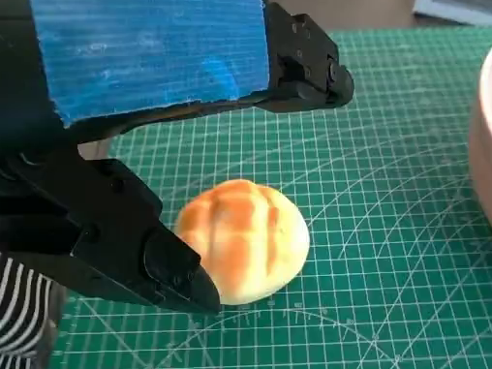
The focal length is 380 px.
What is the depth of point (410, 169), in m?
0.281
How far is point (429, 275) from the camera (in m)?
0.235
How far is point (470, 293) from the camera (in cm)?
22.7
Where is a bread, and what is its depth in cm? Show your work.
Location: (244, 227)
Endpoints: (214, 188), (281, 288)
Apparent span = √((281 − 214)² + (288 − 188)²) = 120 px
Real span ≈ 6.8 cm
Distance = focal length × real span ÷ apparent span = 380 × 6.8 ÷ 120 = 21.5 cm
